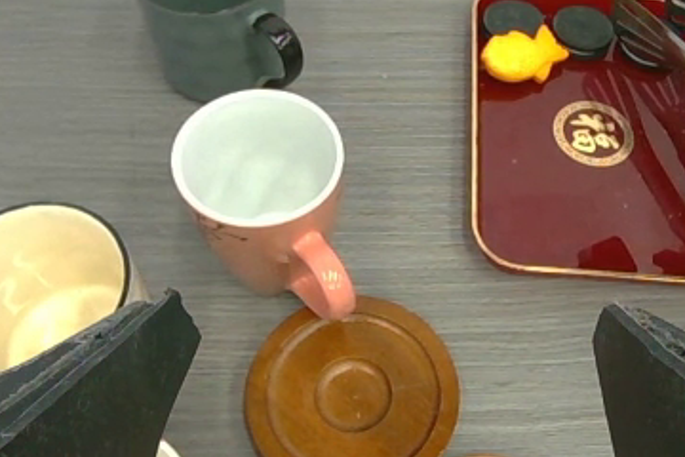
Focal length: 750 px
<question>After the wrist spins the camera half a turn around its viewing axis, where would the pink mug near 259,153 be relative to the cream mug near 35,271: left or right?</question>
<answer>left</answer>
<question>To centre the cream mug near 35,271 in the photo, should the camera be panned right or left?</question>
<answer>left</answer>
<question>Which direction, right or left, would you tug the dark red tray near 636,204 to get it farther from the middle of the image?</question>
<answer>right</answer>
